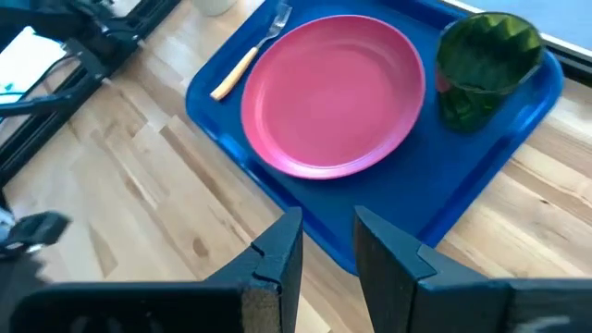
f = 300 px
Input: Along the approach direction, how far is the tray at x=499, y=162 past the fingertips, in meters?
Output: 0.216 m
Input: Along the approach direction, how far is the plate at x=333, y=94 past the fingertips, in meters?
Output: 0.348 m
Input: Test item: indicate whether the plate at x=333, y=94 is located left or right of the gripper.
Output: right
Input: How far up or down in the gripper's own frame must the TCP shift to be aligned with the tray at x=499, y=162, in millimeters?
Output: down by 55 mm
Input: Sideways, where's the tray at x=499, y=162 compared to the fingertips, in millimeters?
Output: right by 209 mm
